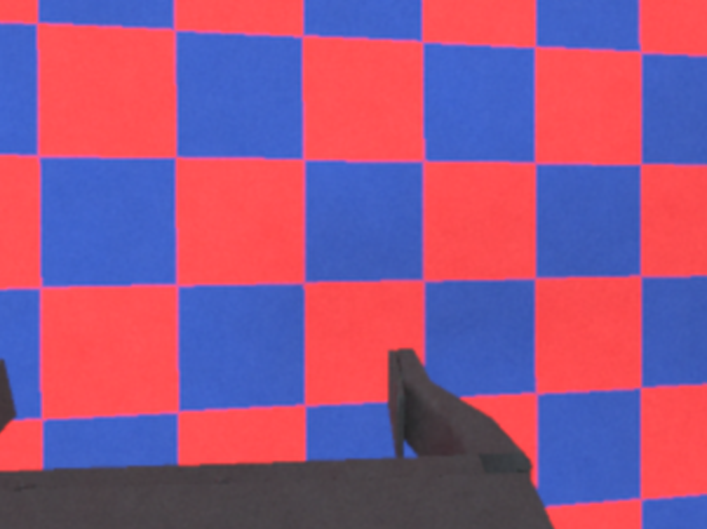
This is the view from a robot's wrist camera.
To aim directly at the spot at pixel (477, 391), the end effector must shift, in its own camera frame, down.
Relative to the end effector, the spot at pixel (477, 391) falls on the right.
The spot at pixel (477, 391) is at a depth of 25.2 cm.
